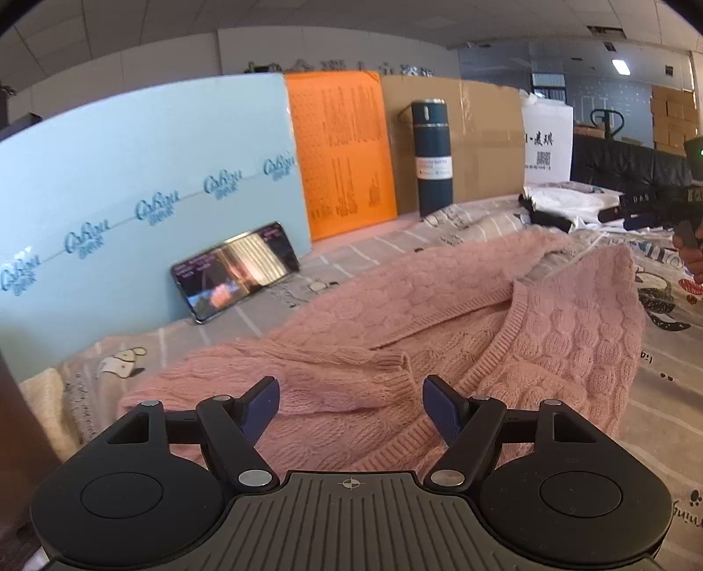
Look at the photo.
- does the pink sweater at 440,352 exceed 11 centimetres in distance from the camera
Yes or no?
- Yes.
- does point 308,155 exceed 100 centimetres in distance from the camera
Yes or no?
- No.
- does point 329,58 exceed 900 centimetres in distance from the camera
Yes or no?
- No.
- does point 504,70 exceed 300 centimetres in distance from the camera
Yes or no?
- Yes.
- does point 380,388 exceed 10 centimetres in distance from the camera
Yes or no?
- Yes.
